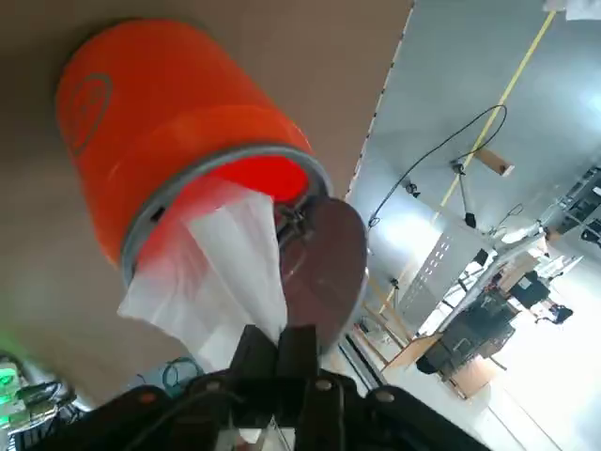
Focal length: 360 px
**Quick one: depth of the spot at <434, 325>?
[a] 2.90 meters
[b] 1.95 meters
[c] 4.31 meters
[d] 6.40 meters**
[a]

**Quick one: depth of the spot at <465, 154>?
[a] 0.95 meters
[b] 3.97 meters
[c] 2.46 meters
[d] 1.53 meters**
[c]

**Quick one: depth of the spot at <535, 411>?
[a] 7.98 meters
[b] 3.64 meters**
[b]

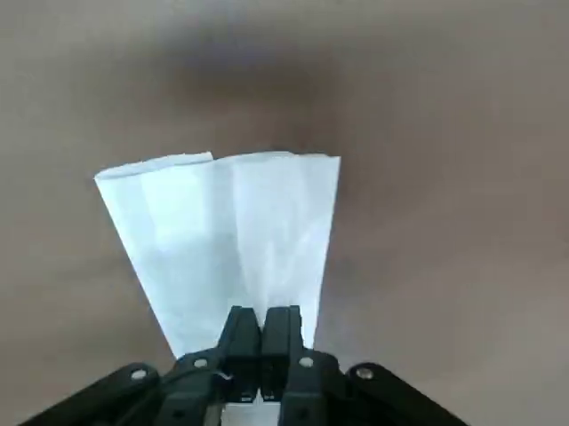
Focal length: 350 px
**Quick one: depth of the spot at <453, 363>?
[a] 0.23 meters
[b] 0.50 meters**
[a]

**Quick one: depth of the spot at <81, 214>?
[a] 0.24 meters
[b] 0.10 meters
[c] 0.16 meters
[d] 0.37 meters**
[c]

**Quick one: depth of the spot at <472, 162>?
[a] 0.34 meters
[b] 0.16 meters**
[b]

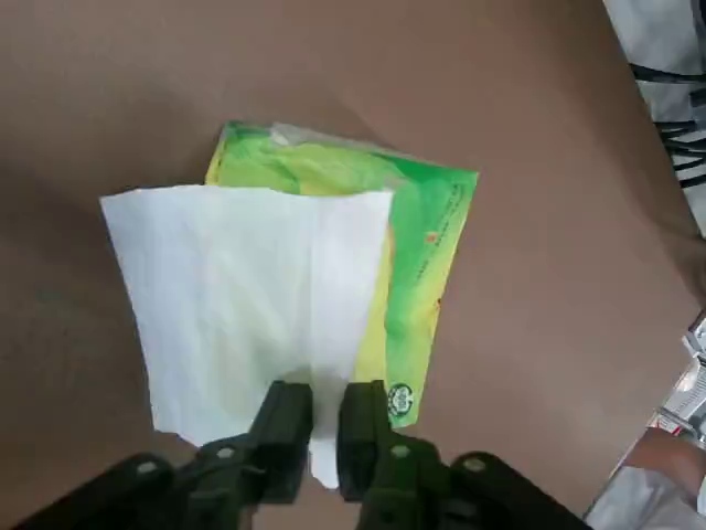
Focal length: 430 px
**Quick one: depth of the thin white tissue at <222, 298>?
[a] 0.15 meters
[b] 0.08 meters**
[a]

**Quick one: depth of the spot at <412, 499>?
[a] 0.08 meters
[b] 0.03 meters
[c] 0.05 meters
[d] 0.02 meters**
[a]

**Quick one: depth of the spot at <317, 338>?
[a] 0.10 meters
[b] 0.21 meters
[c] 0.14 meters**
[c]

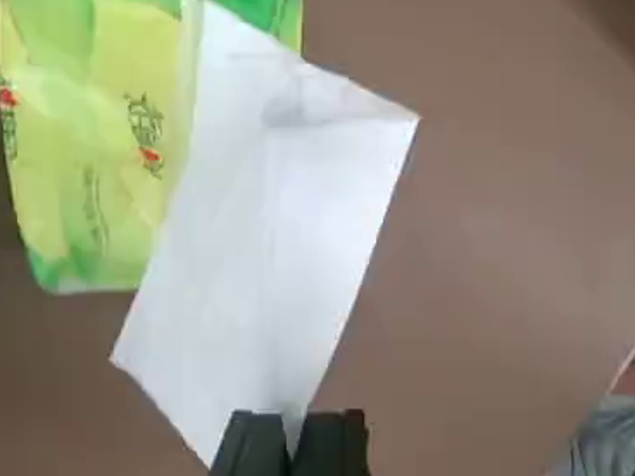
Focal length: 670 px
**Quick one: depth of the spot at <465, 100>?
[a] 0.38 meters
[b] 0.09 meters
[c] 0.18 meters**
[a]

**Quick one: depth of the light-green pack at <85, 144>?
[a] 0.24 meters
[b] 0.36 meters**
[a]

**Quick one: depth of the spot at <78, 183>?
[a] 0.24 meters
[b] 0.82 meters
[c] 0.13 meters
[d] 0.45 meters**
[a]

